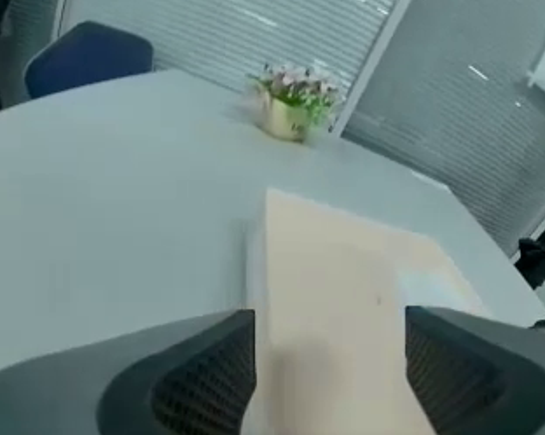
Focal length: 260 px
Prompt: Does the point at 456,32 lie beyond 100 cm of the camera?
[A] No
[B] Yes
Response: A

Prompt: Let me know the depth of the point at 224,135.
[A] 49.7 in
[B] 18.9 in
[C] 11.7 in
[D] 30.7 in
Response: B

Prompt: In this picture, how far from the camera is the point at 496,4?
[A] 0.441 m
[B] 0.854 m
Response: A

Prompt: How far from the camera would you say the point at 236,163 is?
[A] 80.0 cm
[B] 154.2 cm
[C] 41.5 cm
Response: C

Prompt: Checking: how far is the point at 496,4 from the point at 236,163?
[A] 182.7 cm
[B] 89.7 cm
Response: B

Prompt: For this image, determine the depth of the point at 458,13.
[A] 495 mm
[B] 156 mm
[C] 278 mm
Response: A

